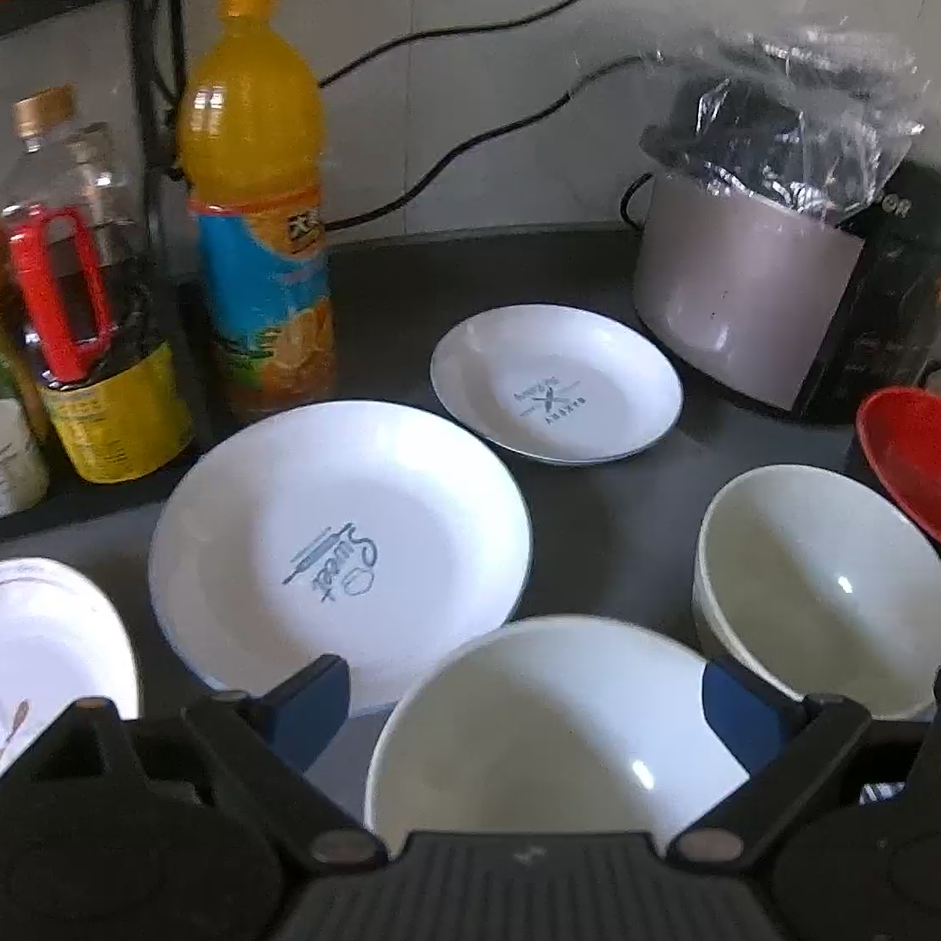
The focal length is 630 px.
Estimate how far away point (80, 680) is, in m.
0.265
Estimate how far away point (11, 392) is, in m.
0.295
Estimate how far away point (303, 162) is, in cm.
28.5
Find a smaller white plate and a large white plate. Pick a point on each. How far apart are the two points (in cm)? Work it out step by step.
Smaller white plate: at (556, 385), depth ≈ 46.5 cm
Large white plate: at (341, 548), depth ≈ 35.0 cm
Difference across the image ≈ 17.4 cm
Depth difference = 46.5 − 35.0 = 11.5 cm
Total distance = √(difference across the image² + depth difference²) = √(17.4² + 11.5²) = 20.9 cm
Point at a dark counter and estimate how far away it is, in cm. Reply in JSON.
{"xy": [603, 535], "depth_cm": 38.2}
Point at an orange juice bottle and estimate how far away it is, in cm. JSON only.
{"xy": [257, 206], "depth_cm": 28.4}
